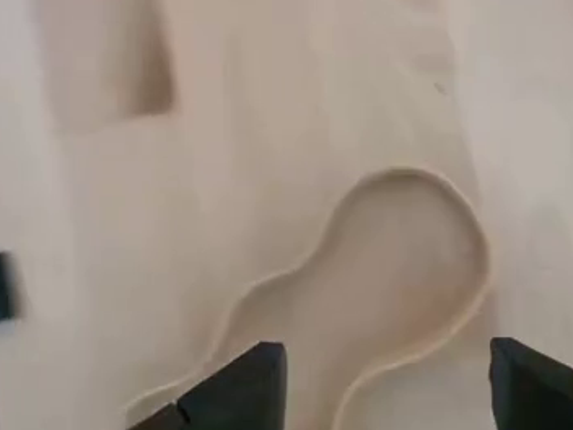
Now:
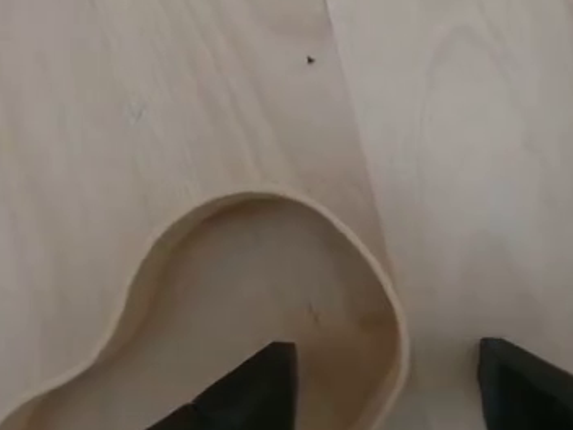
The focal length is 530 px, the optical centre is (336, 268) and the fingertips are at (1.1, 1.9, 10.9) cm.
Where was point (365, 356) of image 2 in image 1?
[460, 274]
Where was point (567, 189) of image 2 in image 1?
out of view
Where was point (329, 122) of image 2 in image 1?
[449, 130]
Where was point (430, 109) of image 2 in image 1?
[514, 123]
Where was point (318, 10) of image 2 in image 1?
[445, 52]
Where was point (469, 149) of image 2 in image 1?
[538, 150]
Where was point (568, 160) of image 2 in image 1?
out of view
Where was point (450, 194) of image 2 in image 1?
[524, 179]
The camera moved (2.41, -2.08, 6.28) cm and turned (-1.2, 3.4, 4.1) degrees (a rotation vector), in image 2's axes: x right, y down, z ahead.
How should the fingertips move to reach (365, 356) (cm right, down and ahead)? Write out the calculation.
In image 1: (460, 274)
Lens distortion: small
With the camera's turn undone = (460, 274) rotated by (1.2, -3.4, -4.1) degrees = (427, 255)
Shift in y = 255 - 356 = -101 px
Pixels from centre = 255 - 268 = -13 px
Depth = (focal length · move down - pixels from centre · move ahead) / shift = (530 · (-2.08) - (-13) · 6.28) / (-101) = (-1102.4 - (-81.64)) / (-101) = -1020.76 / (-101) = 10.1 cm
Right of the camera = (x - centre x) · depth / focal length = (365 - 336) · 10.1 / 530 = 0.6 cm
Down from the camera = (y - centre y) · depth / focal length = (356 - 268) · 10.1 / 530 = 1.7 cm
From the fingertips = (right, down, depth) - fingertips = (0.6, 1.7, 10.1) - (1.1, 1.9, 10.9) = (-0.5, -0.2, -0.8) cm
Would closing now pinch that exact spot? yes
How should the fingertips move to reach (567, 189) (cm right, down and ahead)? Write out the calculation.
In image 1: out of view, so can't triangulate
Estimated depth ≈ 10.7 cm
Right of the camera = (x - centre x) · depth / focal length = (567 - 336) · 10.7 / 530 = 4.7 cm
Down from the camera = (y - centre y) · depth / focal length = (189 - 268) · 10.7 / 530 = -1.6 cm
From the fingertips = (right, down, depth) - fingertips = (4.7, -1.6, 10.7) - (1.1, 1.9, 10.9) = (3.6, -3.5, -0.2) cm
Would closing now pinch that exact spot? no
